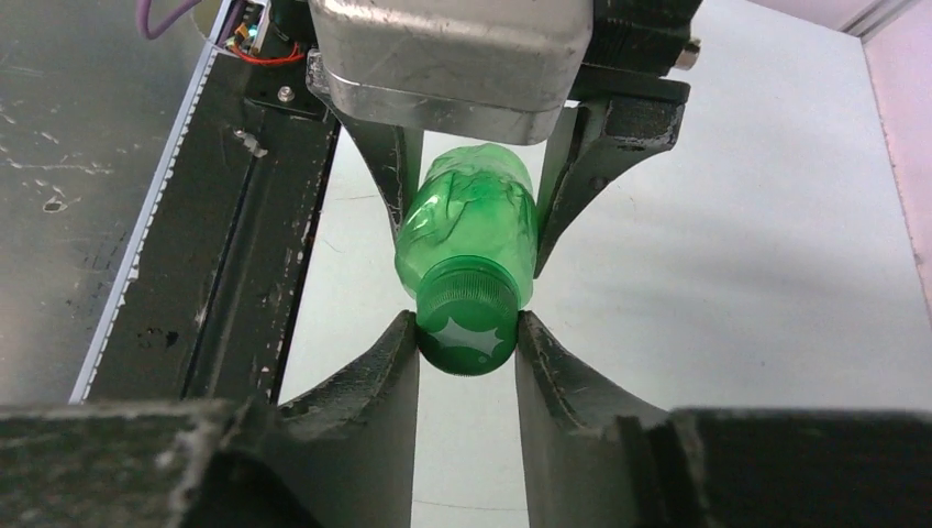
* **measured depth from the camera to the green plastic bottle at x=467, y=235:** 16.8 centimeters.
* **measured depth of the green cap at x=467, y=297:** 13.1 centimeters.
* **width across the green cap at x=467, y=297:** 2.8 centimeters.
